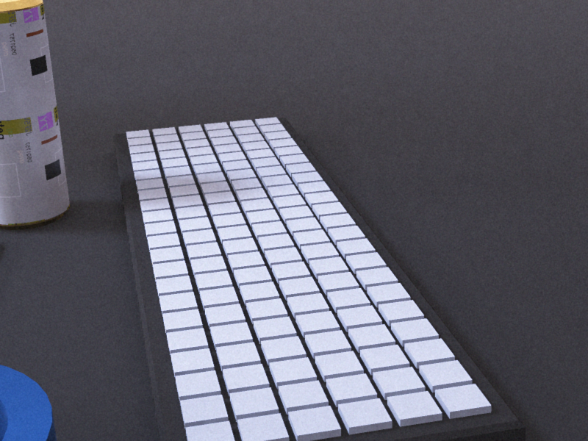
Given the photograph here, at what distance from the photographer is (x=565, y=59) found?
96.1 cm

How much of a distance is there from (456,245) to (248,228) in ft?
0.378

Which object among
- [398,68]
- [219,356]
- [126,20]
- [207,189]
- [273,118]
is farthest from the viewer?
[126,20]

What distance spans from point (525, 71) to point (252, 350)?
1.923 feet

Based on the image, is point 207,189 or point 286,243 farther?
point 207,189

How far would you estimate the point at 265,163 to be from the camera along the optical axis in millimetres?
647

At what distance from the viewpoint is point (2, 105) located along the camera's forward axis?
0.571 m

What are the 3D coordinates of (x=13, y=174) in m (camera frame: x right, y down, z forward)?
(-0.163, -0.027, 0.586)

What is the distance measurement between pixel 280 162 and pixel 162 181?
82 mm

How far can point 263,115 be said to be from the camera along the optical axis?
2.685ft

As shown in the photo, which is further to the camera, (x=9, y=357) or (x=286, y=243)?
(x=286, y=243)

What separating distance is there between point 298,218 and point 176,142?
17.5 centimetres

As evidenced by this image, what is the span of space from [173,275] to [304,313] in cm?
7.8

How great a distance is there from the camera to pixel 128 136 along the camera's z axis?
2.357 feet

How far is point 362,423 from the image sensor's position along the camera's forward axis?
362 mm

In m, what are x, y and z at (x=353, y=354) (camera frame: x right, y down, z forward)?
(0.024, 0.055, 0.409)

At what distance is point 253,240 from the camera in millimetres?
527

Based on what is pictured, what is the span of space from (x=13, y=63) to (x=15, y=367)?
7.73 inches

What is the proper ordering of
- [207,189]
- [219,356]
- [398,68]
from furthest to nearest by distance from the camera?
[398,68] > [207,189] > [219,356]

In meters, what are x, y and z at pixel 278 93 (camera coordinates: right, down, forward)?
(-0.013, -0.111, 0.884)

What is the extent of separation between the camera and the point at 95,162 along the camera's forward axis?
720mm

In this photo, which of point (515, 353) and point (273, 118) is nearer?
point (515, 353)

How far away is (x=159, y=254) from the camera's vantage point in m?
0.515
